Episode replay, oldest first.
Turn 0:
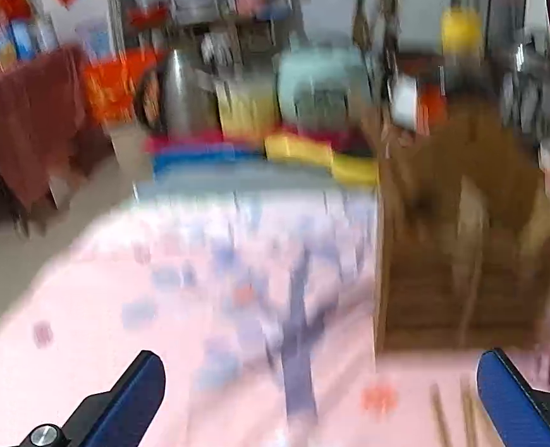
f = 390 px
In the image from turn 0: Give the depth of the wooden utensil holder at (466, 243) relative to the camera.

239 millimetres

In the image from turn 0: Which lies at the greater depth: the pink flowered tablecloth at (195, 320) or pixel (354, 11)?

Pixel (354, 11)

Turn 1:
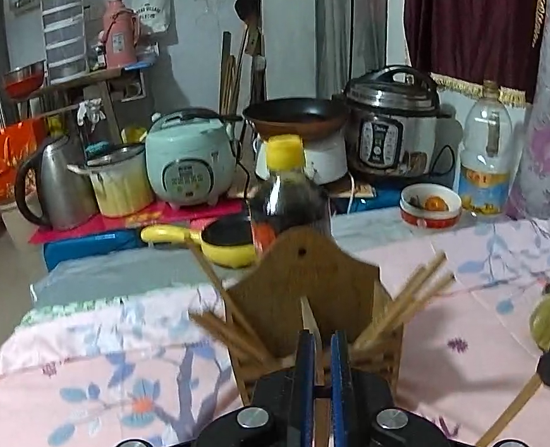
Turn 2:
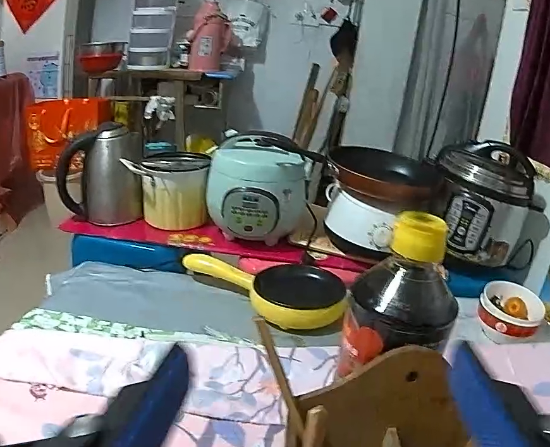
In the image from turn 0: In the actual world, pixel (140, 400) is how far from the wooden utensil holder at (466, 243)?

224 millimetres

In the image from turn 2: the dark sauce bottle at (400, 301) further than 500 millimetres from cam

No

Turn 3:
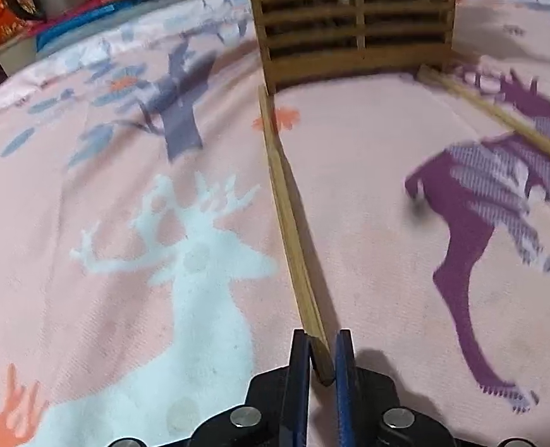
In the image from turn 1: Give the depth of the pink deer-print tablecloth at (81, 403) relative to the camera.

396 millimetres

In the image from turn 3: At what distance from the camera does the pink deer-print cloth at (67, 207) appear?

211 millimetres

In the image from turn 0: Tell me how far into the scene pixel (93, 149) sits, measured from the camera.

2018 millimetres

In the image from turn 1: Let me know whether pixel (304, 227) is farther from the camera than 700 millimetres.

No

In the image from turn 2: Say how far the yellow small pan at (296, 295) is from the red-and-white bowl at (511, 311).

368 millimetres

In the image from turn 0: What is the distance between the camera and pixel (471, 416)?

231 millimetres

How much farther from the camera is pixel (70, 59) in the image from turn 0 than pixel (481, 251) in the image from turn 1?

1061 millimetres

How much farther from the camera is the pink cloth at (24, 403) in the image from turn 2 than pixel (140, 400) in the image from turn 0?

247 millimetres

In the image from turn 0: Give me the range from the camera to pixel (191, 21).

1828 millimetres

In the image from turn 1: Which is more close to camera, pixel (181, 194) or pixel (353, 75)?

Pixel (181, 194)

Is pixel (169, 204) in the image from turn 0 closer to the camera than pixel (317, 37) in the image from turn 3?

No

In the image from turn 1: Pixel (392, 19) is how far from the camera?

1146 millimetres

